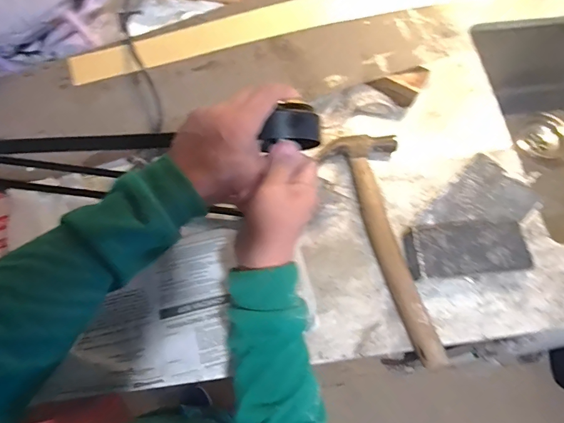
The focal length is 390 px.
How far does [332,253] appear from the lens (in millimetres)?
466

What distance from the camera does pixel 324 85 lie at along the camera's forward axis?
50.8 cm

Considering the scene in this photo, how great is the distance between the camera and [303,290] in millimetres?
438

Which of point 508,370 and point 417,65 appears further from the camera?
point 508,370

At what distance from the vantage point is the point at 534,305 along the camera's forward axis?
44.2cm

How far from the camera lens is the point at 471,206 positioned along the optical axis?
1.596 feet

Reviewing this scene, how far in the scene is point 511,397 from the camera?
1.230 meters

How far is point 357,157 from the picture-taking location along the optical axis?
0.492 metres

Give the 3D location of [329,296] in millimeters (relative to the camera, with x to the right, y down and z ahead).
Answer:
(55, 98, 447)

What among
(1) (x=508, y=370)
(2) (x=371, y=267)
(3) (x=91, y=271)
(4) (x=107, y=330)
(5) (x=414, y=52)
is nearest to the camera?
(3) (x=91, y=271)

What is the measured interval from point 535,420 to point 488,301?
1019 millimetres

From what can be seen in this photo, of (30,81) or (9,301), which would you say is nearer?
(9,301)

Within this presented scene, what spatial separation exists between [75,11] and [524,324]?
0.657 m

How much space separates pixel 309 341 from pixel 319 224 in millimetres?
139

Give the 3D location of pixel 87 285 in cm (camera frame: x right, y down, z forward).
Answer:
(-14.4, 5.5, 28.7)

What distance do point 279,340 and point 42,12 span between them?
17.48 inches

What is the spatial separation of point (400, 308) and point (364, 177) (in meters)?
0.164

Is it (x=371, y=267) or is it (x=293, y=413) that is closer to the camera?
(x=293, y=413)

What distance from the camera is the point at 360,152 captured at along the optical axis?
19.65 inches

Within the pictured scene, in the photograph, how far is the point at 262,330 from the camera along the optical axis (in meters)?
0.305

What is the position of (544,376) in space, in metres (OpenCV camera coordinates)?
(0.825, 0.519, 1.204)

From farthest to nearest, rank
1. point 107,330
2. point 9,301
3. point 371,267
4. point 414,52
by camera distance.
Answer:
point 414,52
point 371,267
point 107,330
point 9,301

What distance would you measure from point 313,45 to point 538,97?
1.883 feet
